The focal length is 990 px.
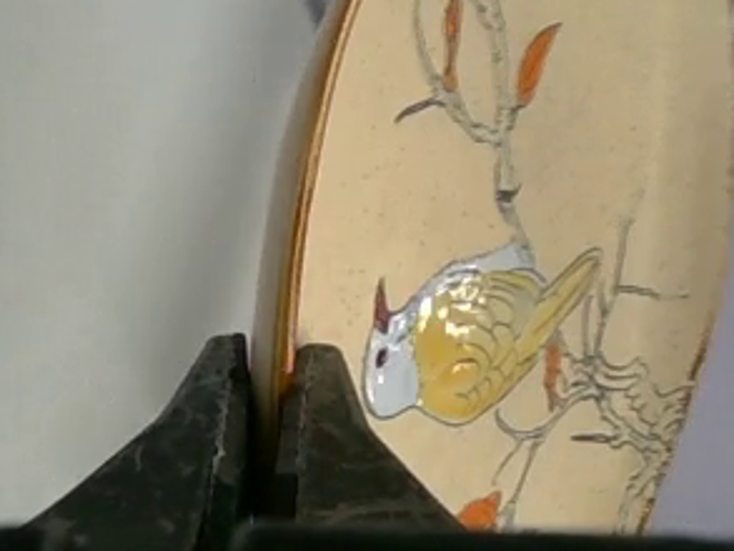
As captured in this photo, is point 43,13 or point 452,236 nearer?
point 452,236

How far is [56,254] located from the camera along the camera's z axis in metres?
0.365

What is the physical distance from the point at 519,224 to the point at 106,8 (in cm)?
25.7

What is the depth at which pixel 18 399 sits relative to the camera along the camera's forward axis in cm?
34.5

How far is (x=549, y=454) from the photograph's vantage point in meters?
0.221

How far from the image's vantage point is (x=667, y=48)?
0.228 m

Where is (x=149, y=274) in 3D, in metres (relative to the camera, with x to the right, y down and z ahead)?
(-0.094, -0.001, 0.421)

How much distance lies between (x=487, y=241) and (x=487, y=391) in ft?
0.101

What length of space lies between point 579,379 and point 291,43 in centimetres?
37.0

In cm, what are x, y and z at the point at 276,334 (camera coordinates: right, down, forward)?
(-1.2, 0.8, 12.9)

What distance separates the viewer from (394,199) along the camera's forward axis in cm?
16.2

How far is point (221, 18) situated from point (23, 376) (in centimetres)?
21.5

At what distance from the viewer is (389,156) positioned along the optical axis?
15.9cm

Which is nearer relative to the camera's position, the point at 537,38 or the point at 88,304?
the point at 537,38

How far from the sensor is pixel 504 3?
0.575ft

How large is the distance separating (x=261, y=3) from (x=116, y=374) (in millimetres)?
225

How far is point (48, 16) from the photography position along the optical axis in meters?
0.360

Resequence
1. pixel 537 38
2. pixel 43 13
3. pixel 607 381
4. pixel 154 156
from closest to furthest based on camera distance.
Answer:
pixel 537 38
pixel 607 381
pixel 43 13
pixel 154 156

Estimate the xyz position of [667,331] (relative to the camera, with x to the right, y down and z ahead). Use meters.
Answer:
(0.077, 0.014, 0.257)

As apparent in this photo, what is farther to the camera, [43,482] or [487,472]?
[43,482]

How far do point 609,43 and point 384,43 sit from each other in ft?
0.259

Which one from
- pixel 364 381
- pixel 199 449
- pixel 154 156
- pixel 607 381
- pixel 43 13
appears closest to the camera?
pixel 199 449

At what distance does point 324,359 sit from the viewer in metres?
0.132
